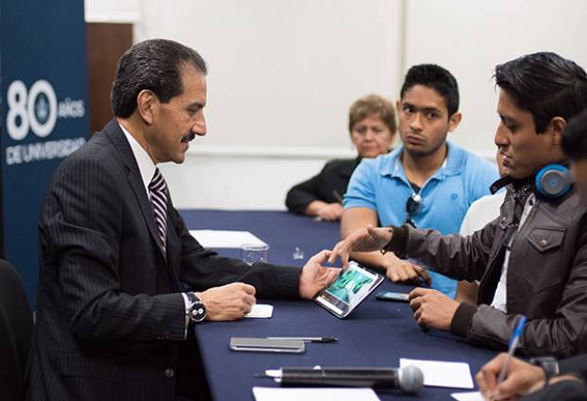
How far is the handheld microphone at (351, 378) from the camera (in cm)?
184.7
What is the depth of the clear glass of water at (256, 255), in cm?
325.2
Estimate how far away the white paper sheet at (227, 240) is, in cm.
383.6
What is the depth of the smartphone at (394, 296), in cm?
270.9
